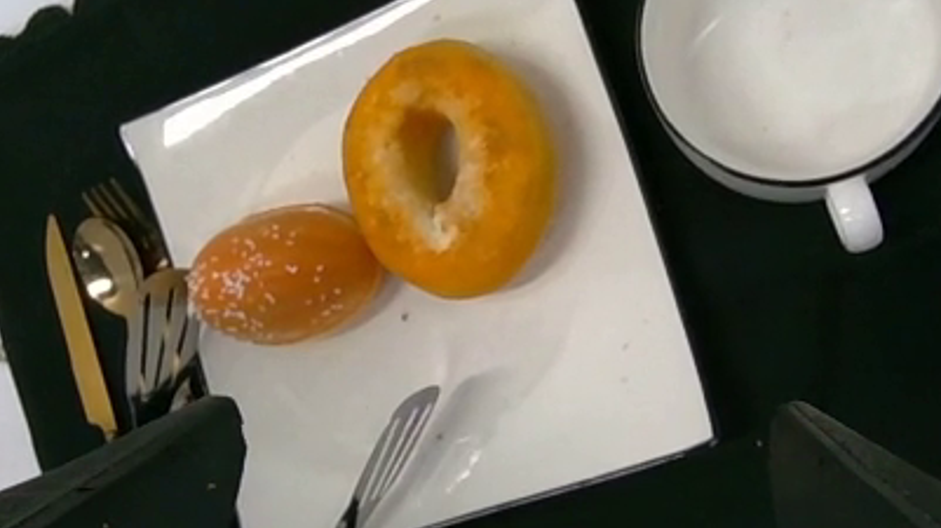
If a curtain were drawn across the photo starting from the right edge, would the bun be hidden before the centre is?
no
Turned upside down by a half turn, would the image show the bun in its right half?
yes
